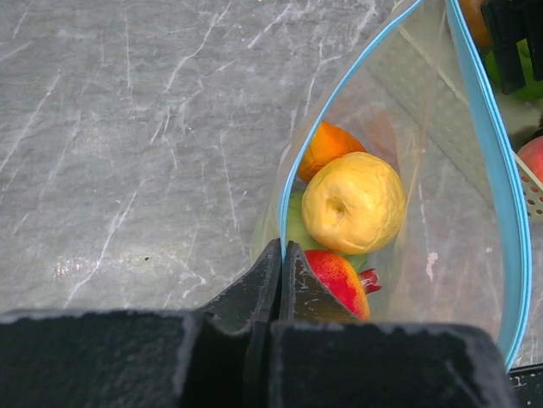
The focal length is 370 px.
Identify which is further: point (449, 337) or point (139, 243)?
point (139, 243)

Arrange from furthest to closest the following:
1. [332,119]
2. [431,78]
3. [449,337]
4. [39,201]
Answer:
[332,119]
[431,78]
[39,201]
[449,337]

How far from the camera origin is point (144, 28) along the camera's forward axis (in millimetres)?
386

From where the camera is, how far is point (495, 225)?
426 millimetres

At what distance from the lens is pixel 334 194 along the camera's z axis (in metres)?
0.234

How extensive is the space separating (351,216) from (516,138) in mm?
366

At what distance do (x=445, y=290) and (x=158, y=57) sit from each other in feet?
1.285

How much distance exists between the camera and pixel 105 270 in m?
0.332

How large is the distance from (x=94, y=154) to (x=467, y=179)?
40.6 centimetres

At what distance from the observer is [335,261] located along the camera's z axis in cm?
23.7

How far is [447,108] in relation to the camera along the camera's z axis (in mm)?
376

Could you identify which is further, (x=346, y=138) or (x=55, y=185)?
(x=55, y=185)

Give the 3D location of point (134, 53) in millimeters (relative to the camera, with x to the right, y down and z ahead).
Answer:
(-135, -149, 379)

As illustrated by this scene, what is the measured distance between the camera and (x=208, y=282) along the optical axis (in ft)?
1.137

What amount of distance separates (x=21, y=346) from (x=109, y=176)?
341 mm

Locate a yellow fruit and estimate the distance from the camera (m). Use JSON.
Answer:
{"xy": [353, 202], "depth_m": 0.229}

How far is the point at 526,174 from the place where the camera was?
0.351 meters

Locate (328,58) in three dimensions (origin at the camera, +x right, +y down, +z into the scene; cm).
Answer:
(6.6, -16.8, 42.5)
